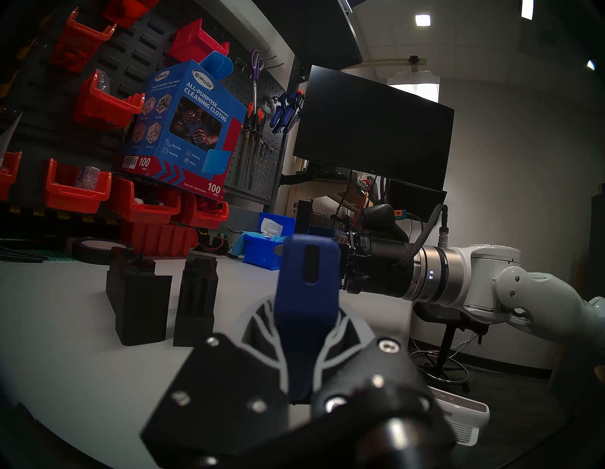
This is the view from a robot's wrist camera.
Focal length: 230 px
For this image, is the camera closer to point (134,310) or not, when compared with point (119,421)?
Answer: no
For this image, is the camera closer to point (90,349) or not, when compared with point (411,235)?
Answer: yes
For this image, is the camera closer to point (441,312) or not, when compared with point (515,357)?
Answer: yes
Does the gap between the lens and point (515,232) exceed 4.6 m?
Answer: no
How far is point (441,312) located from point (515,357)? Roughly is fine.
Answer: 1.4 m
